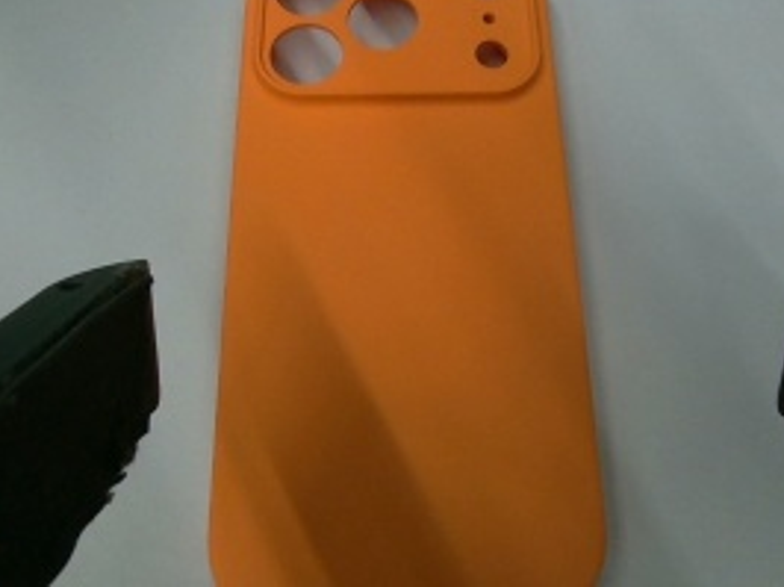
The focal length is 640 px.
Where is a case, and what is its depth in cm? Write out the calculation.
Pixel: (414, 246)
Edges: (228, 265), (576, 265)
Size in the image = 576 - 228 = 348 px
Physical size ≈ 7.3 cm
Depth = focal length × physical size / size in the image = 640 × 7.3 / 348 = 13.4 cm
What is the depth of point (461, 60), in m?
0.15
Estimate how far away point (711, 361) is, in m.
0.14
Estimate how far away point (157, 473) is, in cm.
13.2
